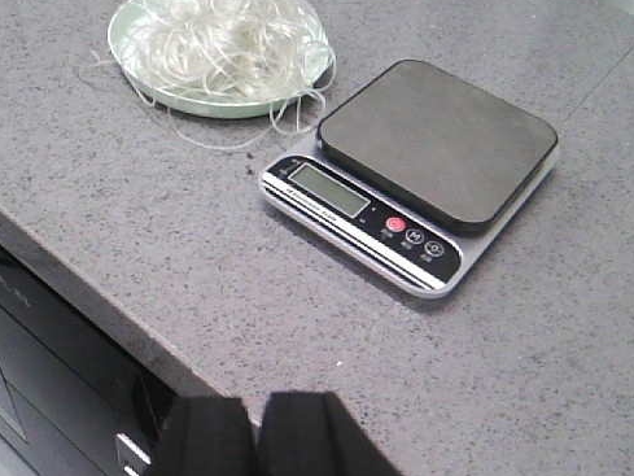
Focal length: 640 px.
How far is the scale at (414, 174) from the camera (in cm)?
44.5
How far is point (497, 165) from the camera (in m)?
0.44
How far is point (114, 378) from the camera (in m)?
0.54
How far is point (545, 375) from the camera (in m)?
0.38
